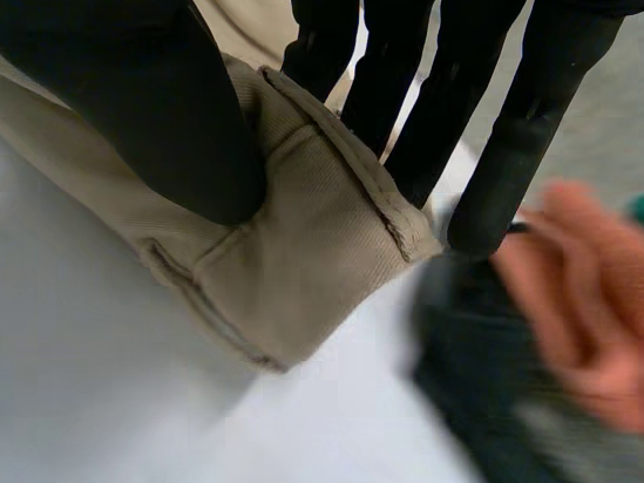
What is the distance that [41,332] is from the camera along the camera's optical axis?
0.458 feet

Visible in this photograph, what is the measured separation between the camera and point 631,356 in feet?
0.667

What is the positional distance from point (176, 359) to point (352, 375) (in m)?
0.089

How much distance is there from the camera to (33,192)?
0.525ft

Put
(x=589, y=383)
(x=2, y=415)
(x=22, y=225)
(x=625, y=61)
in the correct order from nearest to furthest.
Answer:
(x=2, y=415)
(x=22, y=225)
(x=589, y=383)
(x=625, y=61)

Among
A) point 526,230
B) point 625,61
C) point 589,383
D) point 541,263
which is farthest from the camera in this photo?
point 625,61

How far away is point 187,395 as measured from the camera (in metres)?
0.160

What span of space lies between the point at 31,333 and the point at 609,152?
0.624 m

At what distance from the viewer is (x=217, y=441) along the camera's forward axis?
0.159 metres

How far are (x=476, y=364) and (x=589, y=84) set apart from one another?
1.516 feet

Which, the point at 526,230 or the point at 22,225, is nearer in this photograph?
the point at 22,225

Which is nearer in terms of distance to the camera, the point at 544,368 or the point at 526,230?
the point at 544,368

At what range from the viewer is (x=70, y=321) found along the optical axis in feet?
0.481

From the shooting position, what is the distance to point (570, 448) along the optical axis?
0.217 m

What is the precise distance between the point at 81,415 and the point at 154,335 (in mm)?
35

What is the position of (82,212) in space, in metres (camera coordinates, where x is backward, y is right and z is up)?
(-0.167, -0.086, 0.010)

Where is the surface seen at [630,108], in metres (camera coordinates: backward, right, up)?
(-0.531, 0.363, 0.157)

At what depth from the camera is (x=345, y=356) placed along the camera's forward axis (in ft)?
0.732

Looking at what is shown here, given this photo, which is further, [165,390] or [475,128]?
[475,128]

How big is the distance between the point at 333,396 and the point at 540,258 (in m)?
0.155

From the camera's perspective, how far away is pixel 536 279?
0.846ft

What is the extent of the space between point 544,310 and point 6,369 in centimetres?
22.8

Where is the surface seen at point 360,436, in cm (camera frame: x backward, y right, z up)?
(-20.4, 1.7, -8.7)
